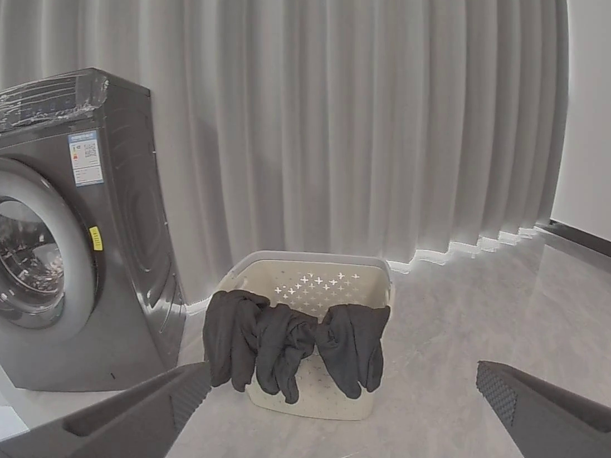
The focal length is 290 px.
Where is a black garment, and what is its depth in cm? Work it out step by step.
Position in the image: (348, 334)
Endpoints: (316, 346), (382, 354)
Size in the image = sqrt((382 - 316)^2 + (354 - 346)^2) = 66 px
True size ≈ 12.0 cm
Distance from the camera = focal length * true size / size in the image = 290 * 12.0 / 66 = 52.7 cm
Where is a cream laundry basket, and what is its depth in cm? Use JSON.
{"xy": [311, 283], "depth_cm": 78.7}
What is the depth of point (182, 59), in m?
0.841
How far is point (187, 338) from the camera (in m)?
0.906
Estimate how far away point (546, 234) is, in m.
1.800
